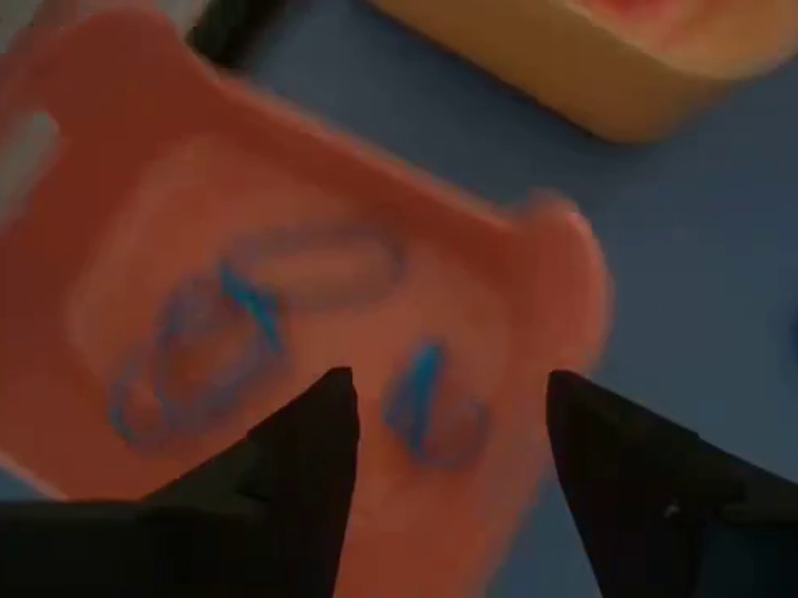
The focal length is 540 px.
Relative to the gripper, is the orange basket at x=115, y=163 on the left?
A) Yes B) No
A
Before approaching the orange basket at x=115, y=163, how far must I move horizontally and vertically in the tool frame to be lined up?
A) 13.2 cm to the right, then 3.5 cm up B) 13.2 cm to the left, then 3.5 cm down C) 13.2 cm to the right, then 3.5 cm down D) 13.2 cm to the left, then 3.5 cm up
D
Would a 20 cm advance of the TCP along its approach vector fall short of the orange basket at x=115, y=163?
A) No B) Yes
A
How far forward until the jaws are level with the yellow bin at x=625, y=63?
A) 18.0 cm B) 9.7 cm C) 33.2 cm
B
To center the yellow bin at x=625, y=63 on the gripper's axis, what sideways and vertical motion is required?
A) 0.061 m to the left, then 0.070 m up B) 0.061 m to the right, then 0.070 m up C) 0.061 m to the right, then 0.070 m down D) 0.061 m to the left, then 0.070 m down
B
